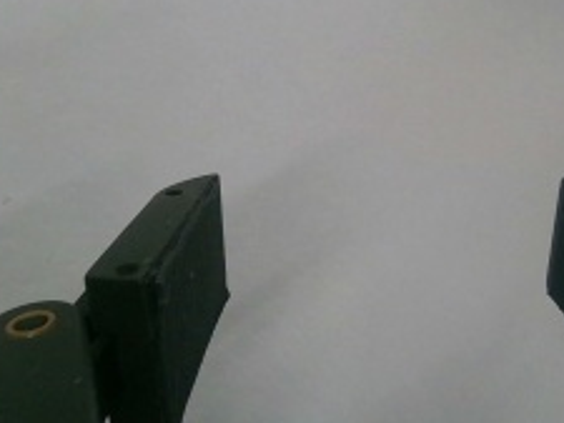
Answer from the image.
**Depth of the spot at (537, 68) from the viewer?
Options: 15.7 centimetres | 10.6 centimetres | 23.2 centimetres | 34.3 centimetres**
23.2 centimetres

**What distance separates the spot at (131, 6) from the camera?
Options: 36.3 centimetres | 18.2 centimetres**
18.2 centimetres

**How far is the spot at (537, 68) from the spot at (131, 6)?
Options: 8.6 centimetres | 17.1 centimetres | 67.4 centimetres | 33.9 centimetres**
17.1 centimetres

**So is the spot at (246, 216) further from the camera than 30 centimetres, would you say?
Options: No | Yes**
No

